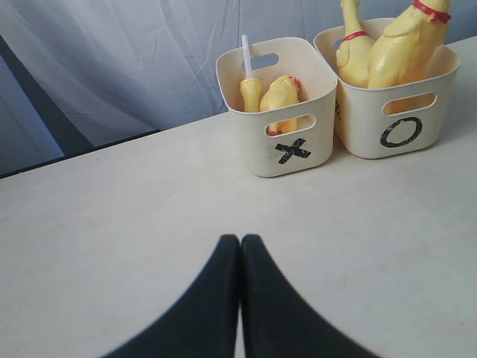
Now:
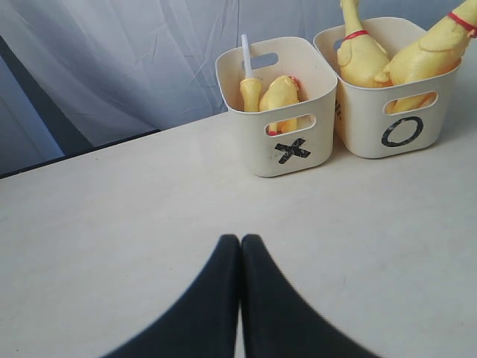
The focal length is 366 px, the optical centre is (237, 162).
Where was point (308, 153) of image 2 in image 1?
[309, 153]
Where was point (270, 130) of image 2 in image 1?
[271, 130]
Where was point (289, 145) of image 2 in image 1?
[289, 145]
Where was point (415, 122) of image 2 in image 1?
[414, 123]
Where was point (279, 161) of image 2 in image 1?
[280, 161]
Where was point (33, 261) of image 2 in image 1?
[34, 261]
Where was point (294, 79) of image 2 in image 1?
[294, 79]
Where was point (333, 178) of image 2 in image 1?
[333, 178]
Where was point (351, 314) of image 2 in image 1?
[351, 313]
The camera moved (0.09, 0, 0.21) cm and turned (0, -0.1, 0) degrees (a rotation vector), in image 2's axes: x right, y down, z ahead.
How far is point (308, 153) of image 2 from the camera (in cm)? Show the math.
Same point in image 1: (309, 153)
Lens distortion: small
Without the rotation = (309, 153) rotated by (0, 0.1, 0) degrees = (310, 153)
Disparity in x = 310 − 308 = 2 px, too small to triangulate
Estimated depth ≈ 60.5 cm
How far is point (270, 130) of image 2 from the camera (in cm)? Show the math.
Same point in image 1: (271, 130)
Lens distortion: small
Without the rotation = (271, 130) rotated by (0, 0.1, 0) degrees = (272, 130)
Disparity in x = 272 − 270 = 2 px, too small to triangulate
Estimated depth ≈ 59.3 cm
